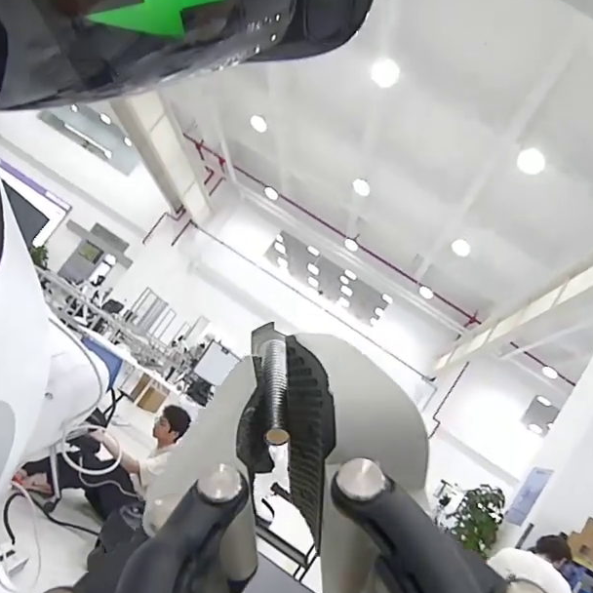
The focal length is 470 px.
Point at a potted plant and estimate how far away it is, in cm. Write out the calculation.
Location: (475, 523)
Endpoints: (456, 507), (499, 527)
Apparent span = √((499 - 456)² + (527 - 507)²) = 47 px
Actual span ≈ 51.2 cm
Depth = focal length · actual span / apparent span = 470 · 51.2 / 47 = 512.0 cm
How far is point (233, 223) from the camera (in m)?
8.076
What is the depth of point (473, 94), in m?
4.435
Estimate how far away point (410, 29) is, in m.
4.208
